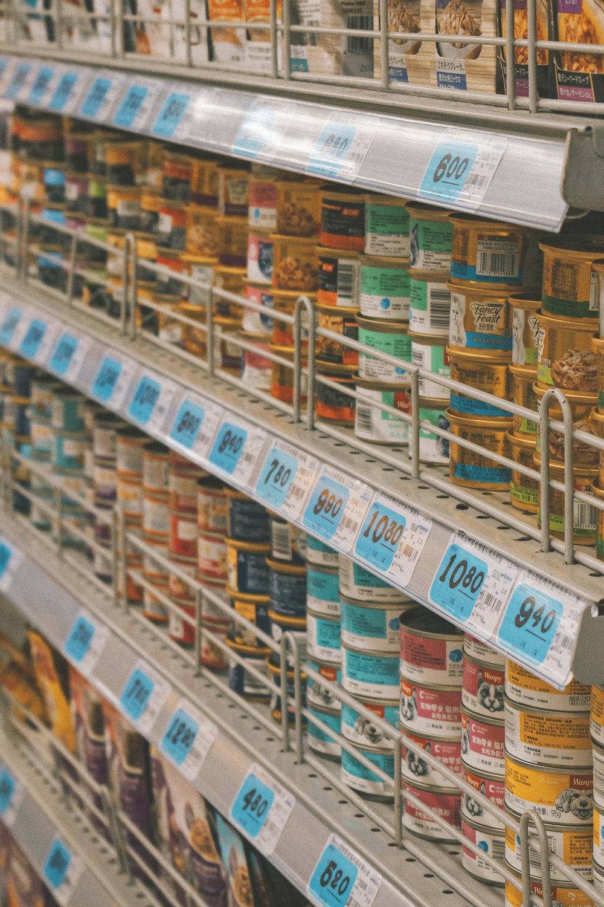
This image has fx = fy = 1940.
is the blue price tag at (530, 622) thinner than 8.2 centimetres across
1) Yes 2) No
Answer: 1
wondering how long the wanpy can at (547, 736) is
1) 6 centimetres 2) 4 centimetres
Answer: 1
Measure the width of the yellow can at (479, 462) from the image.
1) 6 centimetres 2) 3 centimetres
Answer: 1
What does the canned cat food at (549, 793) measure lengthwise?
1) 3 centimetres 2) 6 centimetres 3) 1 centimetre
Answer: 2
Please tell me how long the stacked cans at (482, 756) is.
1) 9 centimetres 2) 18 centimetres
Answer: 2
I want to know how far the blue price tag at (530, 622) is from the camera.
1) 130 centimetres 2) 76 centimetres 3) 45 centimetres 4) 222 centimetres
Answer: 1
